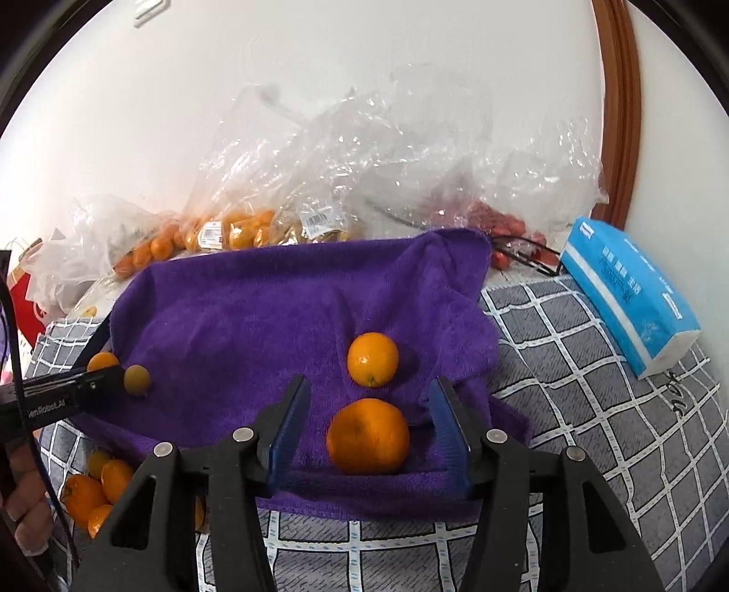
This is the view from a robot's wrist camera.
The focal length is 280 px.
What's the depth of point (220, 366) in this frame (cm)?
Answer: 18.7 cm
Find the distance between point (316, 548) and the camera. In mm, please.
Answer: 99 mm
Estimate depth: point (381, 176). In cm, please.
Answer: 25.4 cm
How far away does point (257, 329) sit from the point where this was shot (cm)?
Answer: 21.6 cm
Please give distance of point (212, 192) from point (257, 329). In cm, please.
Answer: 24.5 cm
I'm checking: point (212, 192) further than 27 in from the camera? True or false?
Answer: false
